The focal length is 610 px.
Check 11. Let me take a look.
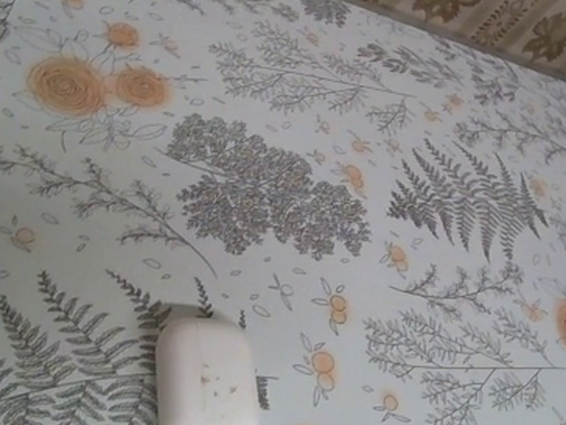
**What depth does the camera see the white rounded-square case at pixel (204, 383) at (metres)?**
0.254 m or so.

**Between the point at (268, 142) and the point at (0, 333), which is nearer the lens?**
Going with the point at (0, 333).

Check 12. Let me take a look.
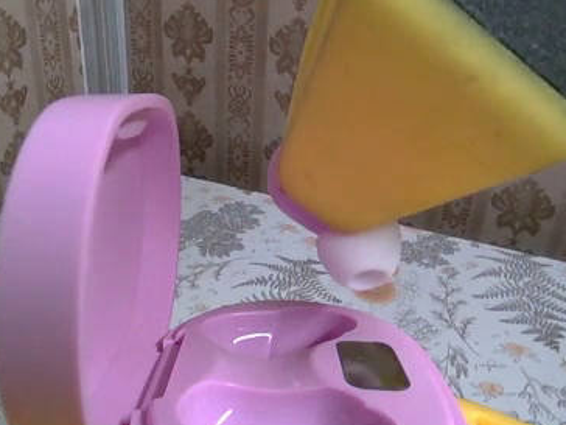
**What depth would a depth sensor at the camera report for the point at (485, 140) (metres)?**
0.069 m or so.

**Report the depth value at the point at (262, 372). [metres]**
The point at (262, 372) sits about 0.079 m away.

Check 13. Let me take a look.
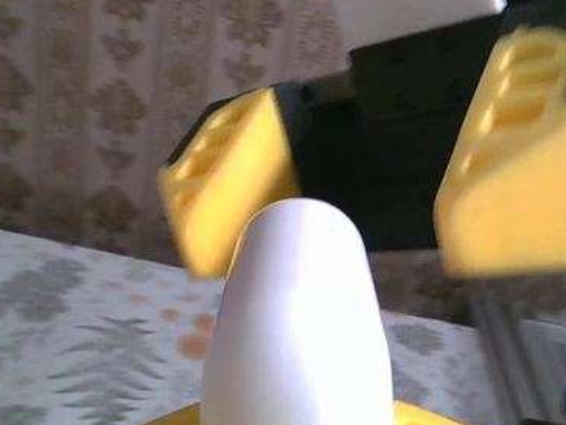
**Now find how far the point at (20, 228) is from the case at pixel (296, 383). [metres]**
0.824 m

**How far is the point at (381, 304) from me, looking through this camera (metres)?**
0.788 m or so.

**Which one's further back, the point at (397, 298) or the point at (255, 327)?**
The point at (397, 298) is farther.

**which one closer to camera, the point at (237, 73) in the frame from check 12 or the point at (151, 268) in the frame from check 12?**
The point at (151, 268) in the frame from check 12 is nearer.

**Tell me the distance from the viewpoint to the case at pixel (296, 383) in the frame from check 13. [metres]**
0.059 m.

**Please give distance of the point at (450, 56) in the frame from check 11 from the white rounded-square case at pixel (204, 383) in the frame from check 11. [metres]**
0.386 m

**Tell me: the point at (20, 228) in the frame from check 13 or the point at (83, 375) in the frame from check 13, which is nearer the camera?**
Going with the point at (83, 375) in the frame from check 13.

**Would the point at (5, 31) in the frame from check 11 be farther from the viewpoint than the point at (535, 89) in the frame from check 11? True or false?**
false

